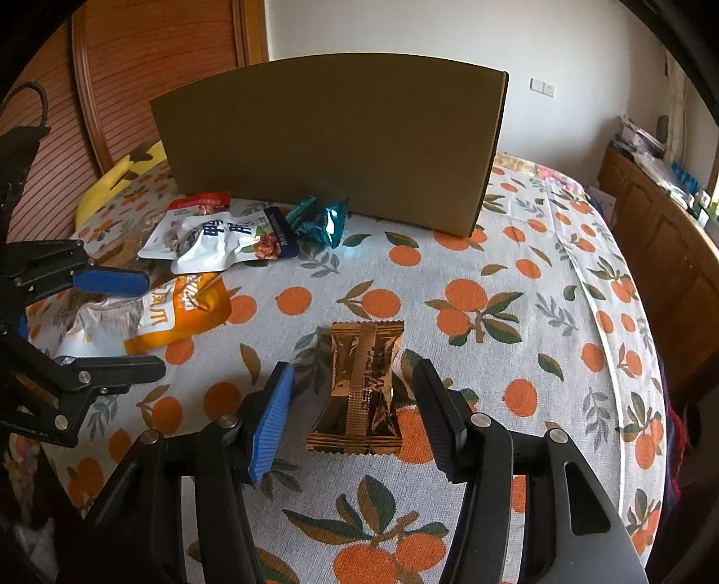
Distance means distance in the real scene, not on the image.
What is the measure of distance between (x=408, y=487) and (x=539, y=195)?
1.018 ft

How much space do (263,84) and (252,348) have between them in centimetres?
17.2

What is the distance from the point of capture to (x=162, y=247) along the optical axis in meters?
0.17

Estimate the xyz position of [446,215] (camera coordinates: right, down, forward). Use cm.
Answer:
(6.6, -5.7, 18.0)

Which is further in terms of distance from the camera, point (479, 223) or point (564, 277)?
point (479, 223)

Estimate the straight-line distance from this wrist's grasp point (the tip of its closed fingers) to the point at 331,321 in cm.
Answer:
3.1

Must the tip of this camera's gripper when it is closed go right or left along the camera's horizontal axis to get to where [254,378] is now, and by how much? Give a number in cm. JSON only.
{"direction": "left", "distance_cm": 4.8}

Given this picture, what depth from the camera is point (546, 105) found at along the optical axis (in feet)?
3.73

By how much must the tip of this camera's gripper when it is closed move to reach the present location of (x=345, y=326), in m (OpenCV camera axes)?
(-0.004, -0.023, -0.001)

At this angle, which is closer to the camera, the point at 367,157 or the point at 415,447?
the point at 415,447

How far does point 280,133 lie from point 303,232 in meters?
0.08

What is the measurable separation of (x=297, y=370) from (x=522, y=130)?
2.06m

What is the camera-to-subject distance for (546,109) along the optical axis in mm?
1159

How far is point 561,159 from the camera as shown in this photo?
1.35 m

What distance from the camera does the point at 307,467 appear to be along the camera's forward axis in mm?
97

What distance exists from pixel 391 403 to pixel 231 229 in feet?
0.48

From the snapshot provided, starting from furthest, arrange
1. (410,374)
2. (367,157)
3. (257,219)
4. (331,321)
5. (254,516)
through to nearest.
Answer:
(257,219), (367,157), (331,321), (410,374), (254,516)

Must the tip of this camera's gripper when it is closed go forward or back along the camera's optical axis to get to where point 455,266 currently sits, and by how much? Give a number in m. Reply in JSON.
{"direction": "forward", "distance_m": 0.041}

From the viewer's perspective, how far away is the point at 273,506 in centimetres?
8.5

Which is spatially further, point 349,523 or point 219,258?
point 219,258

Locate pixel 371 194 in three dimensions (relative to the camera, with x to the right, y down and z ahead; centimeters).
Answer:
(1.4, -7.3, 18.9)

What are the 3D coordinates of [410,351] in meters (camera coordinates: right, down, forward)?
(0.029, 0.027, 0.132)

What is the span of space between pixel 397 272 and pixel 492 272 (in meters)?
0.07

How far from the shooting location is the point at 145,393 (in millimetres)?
114

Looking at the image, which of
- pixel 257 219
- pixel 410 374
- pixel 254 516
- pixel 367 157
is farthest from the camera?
pixel 257 219

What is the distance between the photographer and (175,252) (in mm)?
166

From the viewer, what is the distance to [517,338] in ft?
0.44
